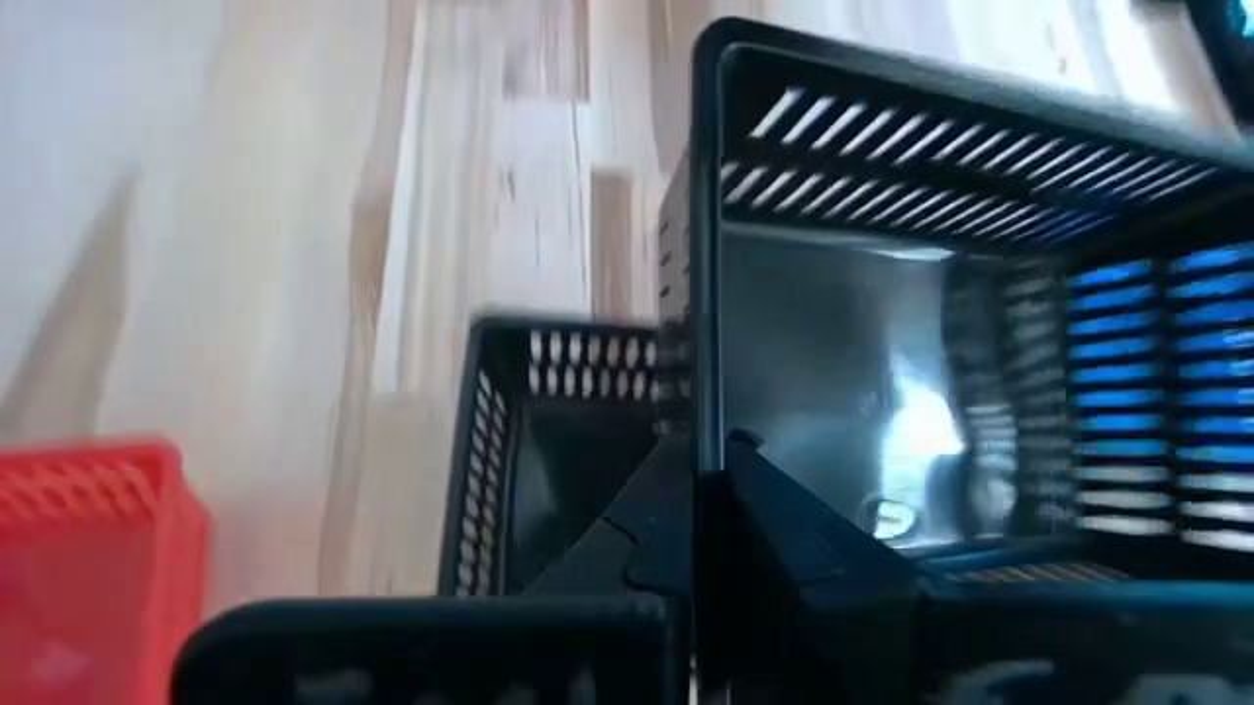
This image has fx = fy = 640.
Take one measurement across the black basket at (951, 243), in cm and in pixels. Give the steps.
Physical span ~ 12.6 cm
Opposite edges: (923, 555), (1021, 90)
Apparent span = sqrt((1021 - 923)**2 + (555 - 90)**2) = 475 px
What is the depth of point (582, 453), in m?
0.252
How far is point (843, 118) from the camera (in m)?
0.137
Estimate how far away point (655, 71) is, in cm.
32.8
